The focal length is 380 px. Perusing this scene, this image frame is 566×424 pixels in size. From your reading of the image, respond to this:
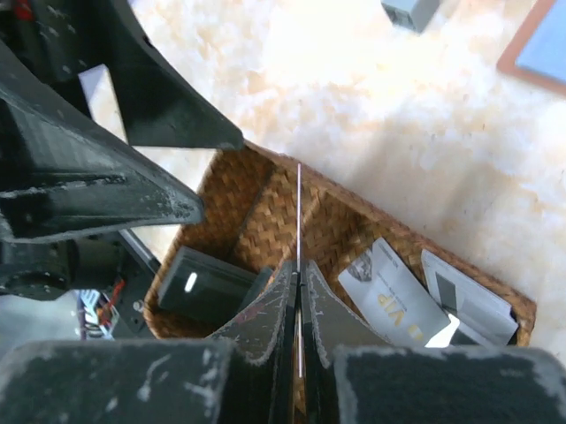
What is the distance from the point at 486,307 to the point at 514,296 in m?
0.048

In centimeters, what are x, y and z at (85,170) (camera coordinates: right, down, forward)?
(-8.1, -1.7, 16.3)

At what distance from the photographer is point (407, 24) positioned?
0.325 m

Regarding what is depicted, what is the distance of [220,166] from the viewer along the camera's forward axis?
336mm

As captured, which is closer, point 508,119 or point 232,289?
point 508,119

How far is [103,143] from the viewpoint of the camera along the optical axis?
0.156 meters

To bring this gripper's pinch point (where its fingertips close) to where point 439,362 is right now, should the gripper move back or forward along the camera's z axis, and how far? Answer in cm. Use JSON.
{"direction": "back", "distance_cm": 11.7}

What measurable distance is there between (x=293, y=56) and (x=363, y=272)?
9.40 inches

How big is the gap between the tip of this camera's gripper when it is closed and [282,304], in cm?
5.3

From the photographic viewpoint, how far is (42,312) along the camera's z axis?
613mm

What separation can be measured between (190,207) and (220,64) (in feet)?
1.135

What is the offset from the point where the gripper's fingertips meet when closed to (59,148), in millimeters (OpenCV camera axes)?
(-96, -47, 10)

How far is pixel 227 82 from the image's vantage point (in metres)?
0.456

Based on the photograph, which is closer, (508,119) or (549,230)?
(549,230)

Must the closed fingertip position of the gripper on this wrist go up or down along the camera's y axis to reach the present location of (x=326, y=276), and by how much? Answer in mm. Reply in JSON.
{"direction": "down", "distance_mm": 35}

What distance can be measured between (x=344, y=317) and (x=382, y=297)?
229mm

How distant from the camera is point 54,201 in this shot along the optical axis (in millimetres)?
174

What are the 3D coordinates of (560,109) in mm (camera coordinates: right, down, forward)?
(194, -72, 252)

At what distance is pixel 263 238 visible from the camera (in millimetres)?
385

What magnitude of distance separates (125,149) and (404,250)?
221mm

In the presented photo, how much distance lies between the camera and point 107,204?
0.172 m

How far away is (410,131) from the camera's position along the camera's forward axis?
1.033ft

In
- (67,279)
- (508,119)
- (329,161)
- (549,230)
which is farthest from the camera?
(67,279)

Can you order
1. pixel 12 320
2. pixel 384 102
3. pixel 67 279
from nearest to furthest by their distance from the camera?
pixel 384 102
pixel 67 279
pixel 12 320

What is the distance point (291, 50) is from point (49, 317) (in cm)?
53.0

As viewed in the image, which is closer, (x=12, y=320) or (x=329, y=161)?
(x=329, y=161)

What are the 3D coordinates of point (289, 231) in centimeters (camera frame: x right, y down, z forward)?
(0.7, 1.9, 36.9)
